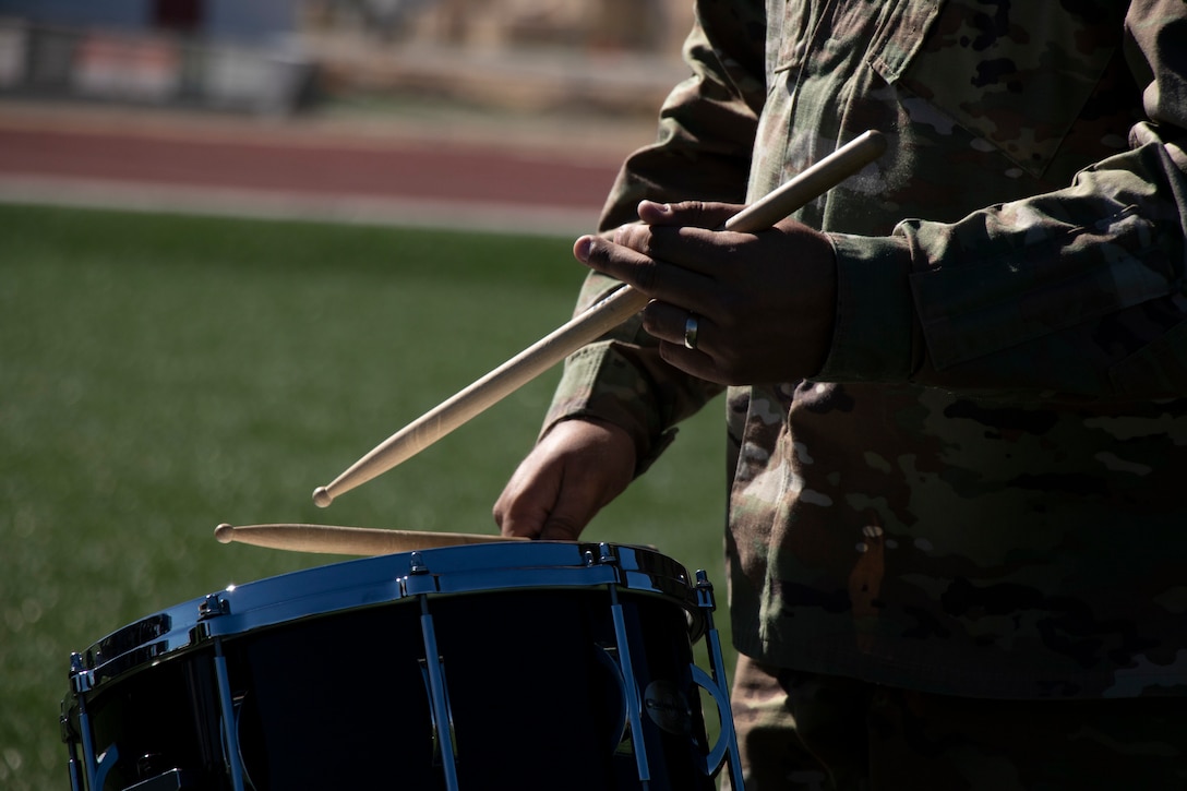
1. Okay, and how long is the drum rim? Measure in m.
0.35
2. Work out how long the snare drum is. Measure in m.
0.38
